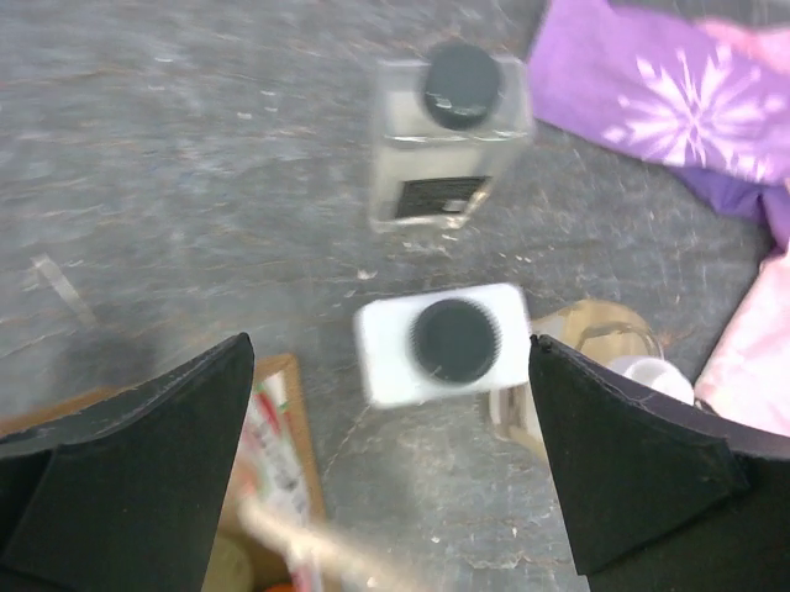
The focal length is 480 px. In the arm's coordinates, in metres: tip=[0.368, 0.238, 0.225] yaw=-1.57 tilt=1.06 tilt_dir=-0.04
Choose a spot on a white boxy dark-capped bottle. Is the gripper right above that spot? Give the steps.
White boxy dark-capped bottle: pixel (453, 123)
Going straight down, the gripper lands at: (381, 359)
Error right in the picture ≈ 0.031 m
Error up in the picture ≈ 0.103 m
Picture right, in the arm's axes = (cos(yaw), sin(yaw)) = (cos(-1.57), sin(-1.57)) = (0.001, -1.000)
Picture up, in the arm's axes = (-sin(yaw), cos(yaw)) = (1.000, 0.001)
Move = error right × picture right + error up × picture up = 0.031 × (0.001, -1.000) + 0.103 × (1.000, 0.001) = (0.103, -0.031) m
Target = tip + move = (0.368, 0.238) + (0.103, -0.031) = (0.471, 0.207) m
Distance to move = √(0.103² + (-0.031)²) = 0.108 m
Lined up (within 0.02 m)? 0.108 ≥ 0.02, so no
